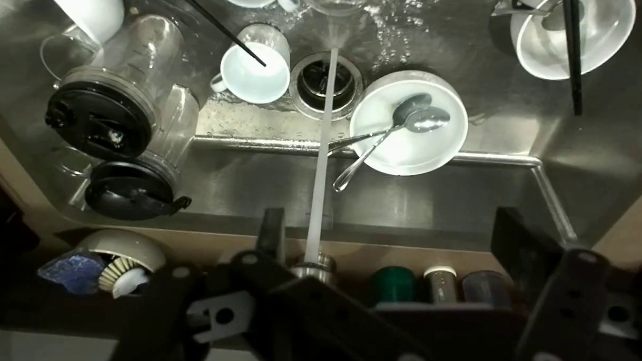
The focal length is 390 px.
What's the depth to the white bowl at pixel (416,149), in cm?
60.9 cm

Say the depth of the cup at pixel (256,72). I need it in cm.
51.9 cm

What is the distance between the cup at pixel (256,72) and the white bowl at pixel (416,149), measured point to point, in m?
0.271 m

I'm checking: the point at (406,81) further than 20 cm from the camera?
yes

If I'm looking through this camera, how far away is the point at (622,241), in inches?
21.0 in

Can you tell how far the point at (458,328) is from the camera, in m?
0.089 m

